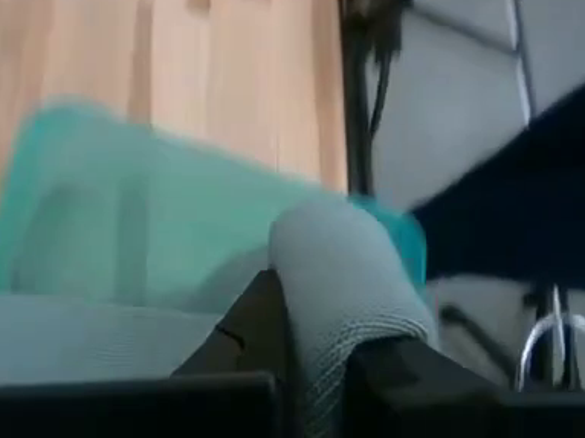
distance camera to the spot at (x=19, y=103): 9.4 inches
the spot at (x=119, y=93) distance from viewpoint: 10.5 inches
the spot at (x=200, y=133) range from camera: 11.3 inches
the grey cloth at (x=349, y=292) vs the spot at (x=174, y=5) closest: The grey cloth at (x=349, y=292)
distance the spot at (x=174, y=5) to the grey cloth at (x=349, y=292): 10.7 inches
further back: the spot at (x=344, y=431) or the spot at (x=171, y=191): The spot at (x=171, y=191)
